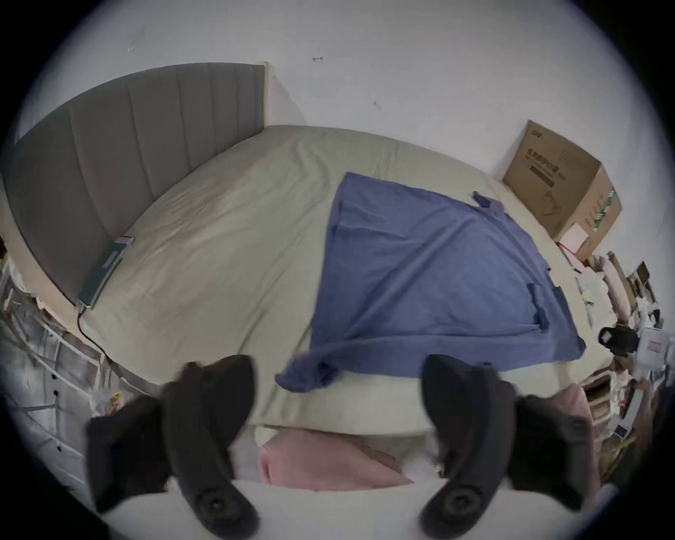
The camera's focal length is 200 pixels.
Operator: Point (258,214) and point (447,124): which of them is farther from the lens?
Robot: point (447,124)
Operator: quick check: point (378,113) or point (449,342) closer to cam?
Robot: point (449,342)
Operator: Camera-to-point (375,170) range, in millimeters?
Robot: 515
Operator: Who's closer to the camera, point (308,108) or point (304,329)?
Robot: point (304,329)
